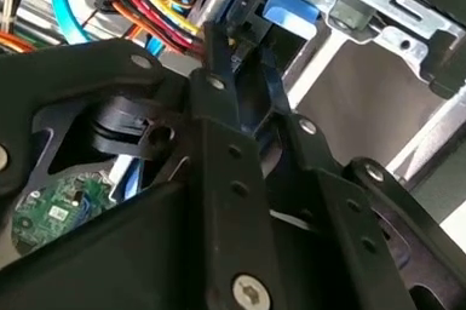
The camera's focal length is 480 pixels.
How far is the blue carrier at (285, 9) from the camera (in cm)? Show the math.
Real span ≈ 1.6 cm
Edge pixels: (267, 0), (315, 24)
Span in pixels = √((315 - 267)² + (24 - 0)²) = 54 px
Distance = focal length · real span / span in pixels = 480 · 1.6 / 54 = 14.2 cm
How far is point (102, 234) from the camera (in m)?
0.07
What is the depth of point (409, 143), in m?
0.16
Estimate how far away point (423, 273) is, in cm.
9.9
